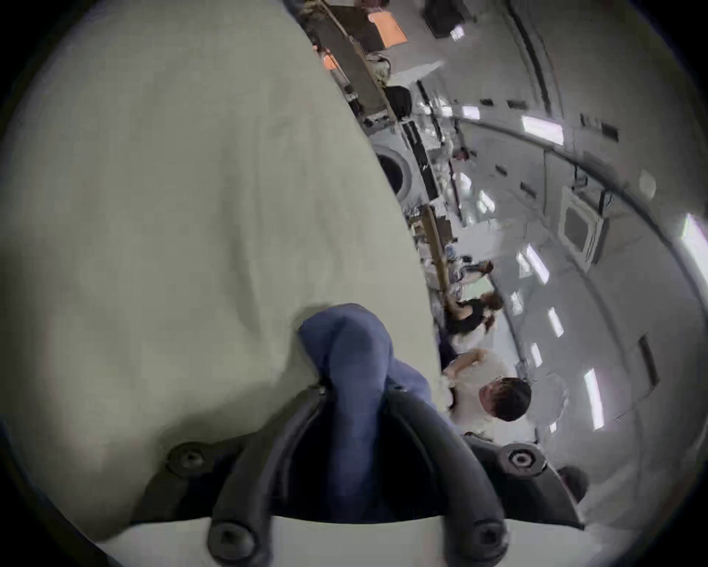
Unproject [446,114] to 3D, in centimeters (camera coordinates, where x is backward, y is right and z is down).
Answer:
(-548.8, 334.9, -613.7)

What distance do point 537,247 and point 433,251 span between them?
23.024 ft

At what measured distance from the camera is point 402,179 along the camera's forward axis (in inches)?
49.61

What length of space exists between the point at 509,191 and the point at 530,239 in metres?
1.995

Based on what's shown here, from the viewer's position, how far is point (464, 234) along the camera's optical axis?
6.123 meters

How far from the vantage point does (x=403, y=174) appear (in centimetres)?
122.1

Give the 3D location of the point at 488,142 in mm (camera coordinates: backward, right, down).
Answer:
(-5795, 5151, -5446)

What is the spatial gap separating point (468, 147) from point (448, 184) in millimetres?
1738

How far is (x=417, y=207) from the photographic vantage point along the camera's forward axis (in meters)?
1.386

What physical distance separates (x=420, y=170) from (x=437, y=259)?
0.766 m

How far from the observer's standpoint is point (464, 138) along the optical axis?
5995mm

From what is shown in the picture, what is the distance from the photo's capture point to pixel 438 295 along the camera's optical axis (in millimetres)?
1904

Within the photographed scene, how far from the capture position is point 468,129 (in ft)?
18.651

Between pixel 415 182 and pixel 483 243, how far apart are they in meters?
6.028

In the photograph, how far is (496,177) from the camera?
648.6 centimetres

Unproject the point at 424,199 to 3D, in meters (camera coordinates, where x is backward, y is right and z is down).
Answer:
(-1.329, 0.490, -0.589)

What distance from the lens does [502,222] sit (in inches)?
221.48

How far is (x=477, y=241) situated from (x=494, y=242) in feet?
2.260
